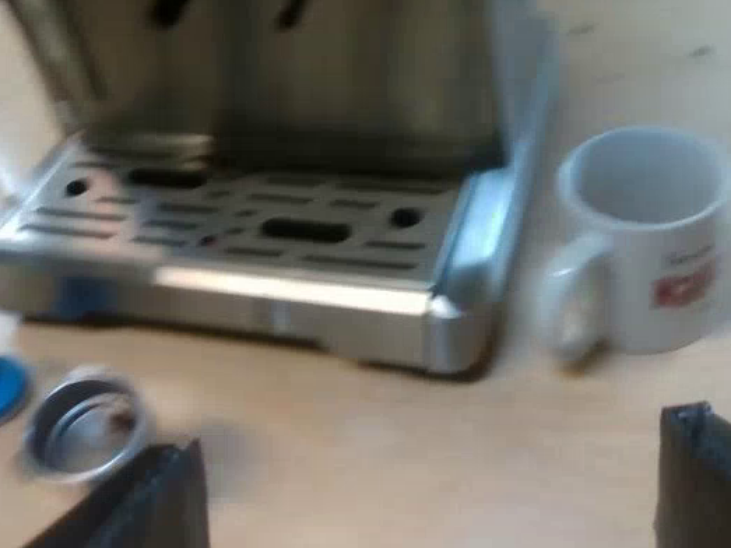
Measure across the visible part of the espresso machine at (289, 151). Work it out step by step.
True span: about 32.7 cm
Edge pixels: (58, 144), (539, 160)
Apparent span = sqrt((539 - 58)^2 + (160 - 144)^2) = 481 px
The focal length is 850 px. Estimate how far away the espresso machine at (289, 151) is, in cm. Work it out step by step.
Distance from the camera = focal length * true span / apparent span = 850 * 32.7 / 481 = 57.8 cm
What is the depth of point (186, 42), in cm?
51.2
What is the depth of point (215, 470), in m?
0.454
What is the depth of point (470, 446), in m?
0.442
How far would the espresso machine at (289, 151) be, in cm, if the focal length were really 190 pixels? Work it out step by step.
Distance from the camera = focal length * true span / apparent span = 190 * 32.7 / 481 = 12.9 cm
